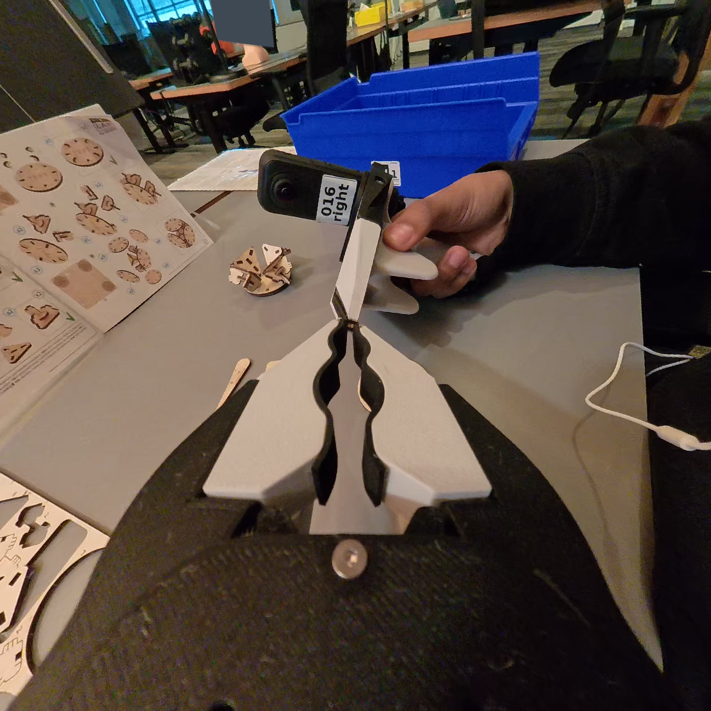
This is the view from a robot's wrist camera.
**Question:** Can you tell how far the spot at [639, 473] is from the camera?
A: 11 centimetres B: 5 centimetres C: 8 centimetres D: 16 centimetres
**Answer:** D

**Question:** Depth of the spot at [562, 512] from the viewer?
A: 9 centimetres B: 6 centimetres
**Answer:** B

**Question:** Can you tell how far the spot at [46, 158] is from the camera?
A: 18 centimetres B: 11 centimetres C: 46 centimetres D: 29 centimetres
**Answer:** D

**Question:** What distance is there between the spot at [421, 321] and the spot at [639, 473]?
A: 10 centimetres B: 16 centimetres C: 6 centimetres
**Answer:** B

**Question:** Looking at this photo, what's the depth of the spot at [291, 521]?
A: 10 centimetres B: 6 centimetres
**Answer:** B

